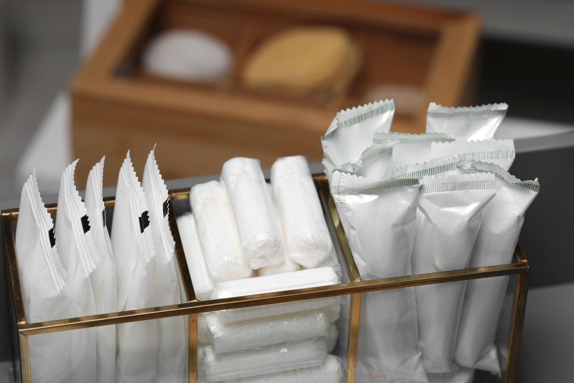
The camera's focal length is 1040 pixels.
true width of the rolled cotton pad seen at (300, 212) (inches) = 0.7
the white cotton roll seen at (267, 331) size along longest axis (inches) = 2.0
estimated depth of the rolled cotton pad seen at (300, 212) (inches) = 18.0
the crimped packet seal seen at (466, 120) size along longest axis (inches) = 1.4
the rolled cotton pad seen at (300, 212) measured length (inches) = 2.0
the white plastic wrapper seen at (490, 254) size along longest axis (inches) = 3.4
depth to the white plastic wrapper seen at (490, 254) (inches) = 17.9
